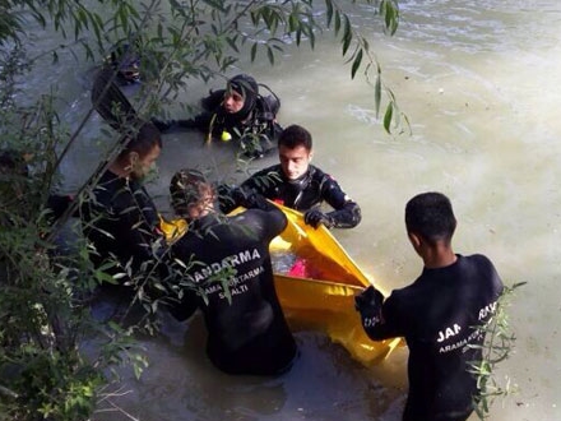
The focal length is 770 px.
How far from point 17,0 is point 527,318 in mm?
3290

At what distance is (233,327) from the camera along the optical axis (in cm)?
401

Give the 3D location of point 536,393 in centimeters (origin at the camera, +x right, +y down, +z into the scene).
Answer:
(138, 99, 410)

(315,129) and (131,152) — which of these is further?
(315,129)

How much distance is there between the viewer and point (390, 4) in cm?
264

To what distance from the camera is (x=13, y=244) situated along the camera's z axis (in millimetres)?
2590

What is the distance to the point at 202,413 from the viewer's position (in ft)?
13.7

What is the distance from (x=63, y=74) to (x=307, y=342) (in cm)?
465

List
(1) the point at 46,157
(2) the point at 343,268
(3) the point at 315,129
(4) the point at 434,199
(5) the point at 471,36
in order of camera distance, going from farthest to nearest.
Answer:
(5) the point at 471,36
(3) the point at 315,129
(2) the point at 343,268
(4) the point at 434,199
(1) the point at 46,157

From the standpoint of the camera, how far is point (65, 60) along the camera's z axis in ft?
26.9

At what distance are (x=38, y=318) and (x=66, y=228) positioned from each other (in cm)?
195

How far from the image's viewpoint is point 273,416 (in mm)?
4122

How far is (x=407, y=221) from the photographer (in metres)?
3.38

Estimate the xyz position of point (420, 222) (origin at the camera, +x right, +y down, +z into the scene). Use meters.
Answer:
(0.60, 0.05, 3.29)

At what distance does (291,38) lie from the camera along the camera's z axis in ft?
28.3

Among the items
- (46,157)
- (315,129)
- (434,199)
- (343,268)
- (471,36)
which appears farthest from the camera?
(471,36)

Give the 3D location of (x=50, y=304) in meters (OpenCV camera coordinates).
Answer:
(-0.82, 0.33, 2.81)

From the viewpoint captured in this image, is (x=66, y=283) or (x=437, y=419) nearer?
(x=66, y=283)

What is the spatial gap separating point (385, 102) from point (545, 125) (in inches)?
62.9

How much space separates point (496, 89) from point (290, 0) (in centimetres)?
448

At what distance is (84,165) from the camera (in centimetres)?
640

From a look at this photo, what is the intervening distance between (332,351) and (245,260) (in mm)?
983
